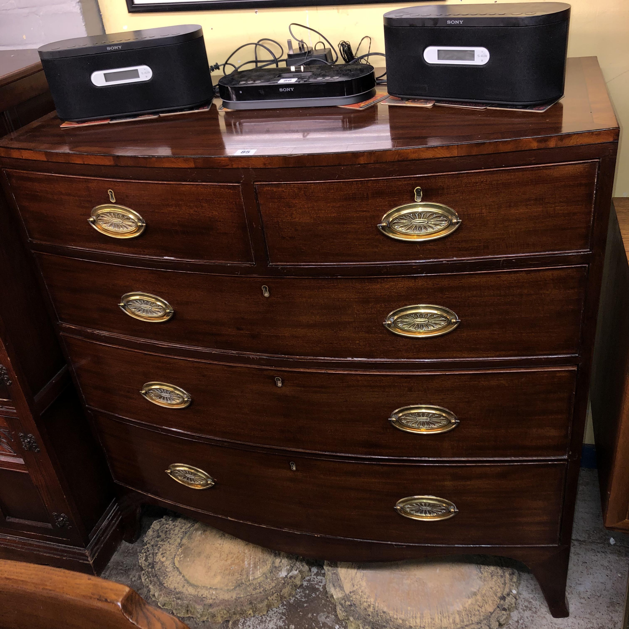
**Which sits closer to the camera, the bottom drawer at (x=343, y=491) or the top drawer at (x=470, y=194), in this frame?
1: the top drawer 2: the bottom drawer**
1

**Quick question, how long is the top drawer at (x=470, y=194)?
1: 3.5 feet 2: 7.5 feet 3: 1.7 feet**
3

**Which item takes up more length in the real world, the black sony speaker at (x=128, y=73) or the bottom drawer at (x=343, y=491)?
1: the black sony speaker 2: the bottom drawer**
2

**I'm wondering how far the bottom drawer at (x=343, y=491) is from the top drawer at (x=470, y=194).
1: 2.1 feet 2: 1.3 feet**
1

